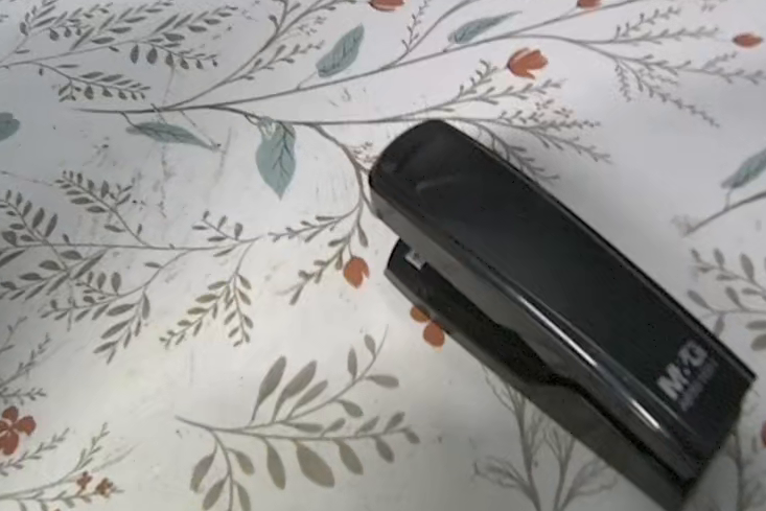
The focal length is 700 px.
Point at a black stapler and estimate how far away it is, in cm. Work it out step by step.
Position in the image: (501, 261)
Edge pixels: (375, 164), (720, 445)
Apparent size = sqrt((720 - 375)^2 + (445 - 164)^2) = 445 px
True size: about 10.1 cm
Distance from the camera = focal length * true size / apparent size = 700 * 10.1 / 445 = 15.9 cm
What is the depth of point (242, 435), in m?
0.194
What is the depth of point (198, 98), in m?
0.289
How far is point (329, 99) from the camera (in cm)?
27.7
